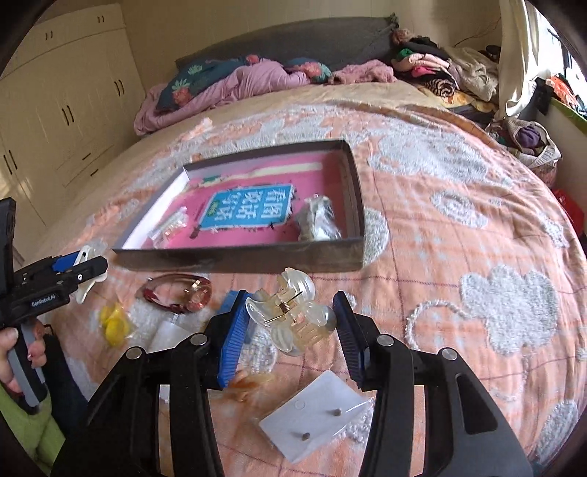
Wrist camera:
<question>Estimate how far from the lens the spot at pixel (224, 176) is.</question>
<answer>0.378 meters</answer>
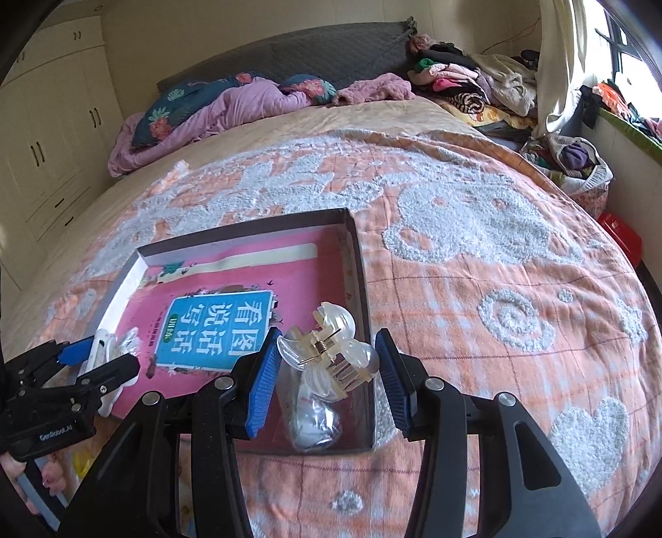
<question>Estimate how far from the lens the spot at pixel (136, 139) is.</question>
<answer>1.007 meters</answer>
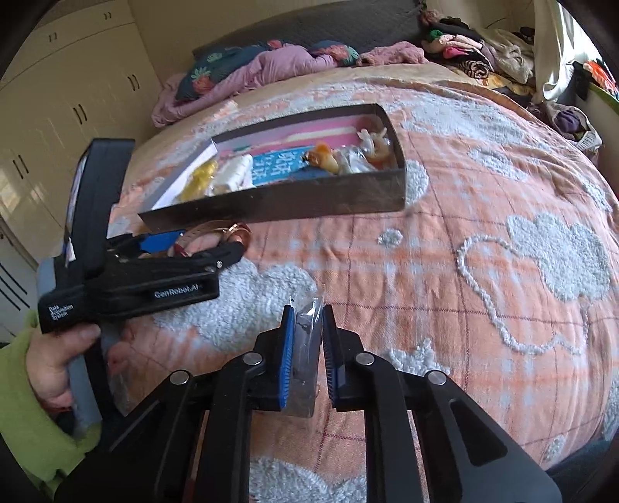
<question>Estimate how far from the lens the spot at pixel (143, 200) is.</question>
<answer>0.384 meters</answer>
